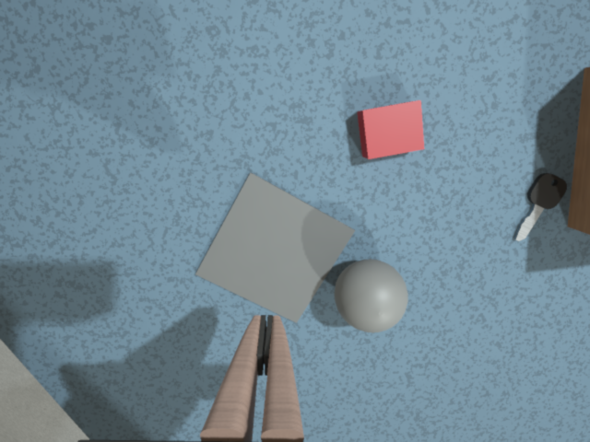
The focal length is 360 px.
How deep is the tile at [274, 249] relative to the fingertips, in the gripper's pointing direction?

About 2.6 inches.

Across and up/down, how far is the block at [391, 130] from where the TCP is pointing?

Right: 2.4 inches and up: 2.3 inches.

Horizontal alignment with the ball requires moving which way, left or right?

Right.

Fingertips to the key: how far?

About 6.9 inches.

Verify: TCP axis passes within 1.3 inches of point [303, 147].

Nope.

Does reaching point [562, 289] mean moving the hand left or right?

Right.

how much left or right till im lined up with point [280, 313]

Right: 0.1 inches.

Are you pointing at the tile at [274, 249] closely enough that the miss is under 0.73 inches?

Yep.

